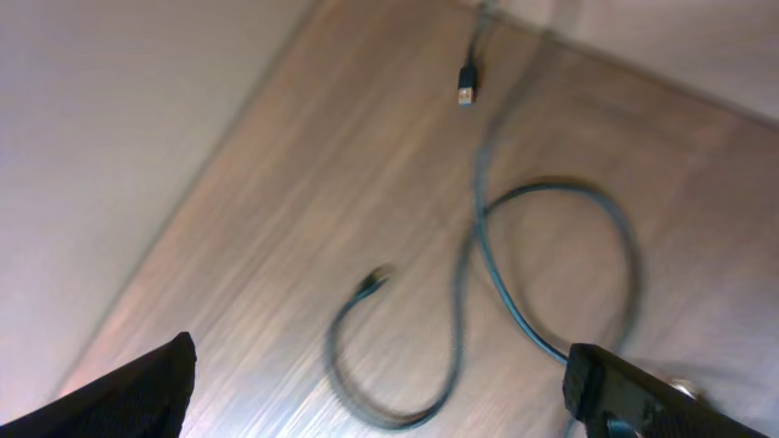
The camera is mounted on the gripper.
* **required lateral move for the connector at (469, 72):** right
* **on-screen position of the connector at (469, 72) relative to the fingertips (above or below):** above
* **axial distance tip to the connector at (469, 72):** 293 millimetres
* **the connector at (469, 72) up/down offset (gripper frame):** up by 44 millimetres
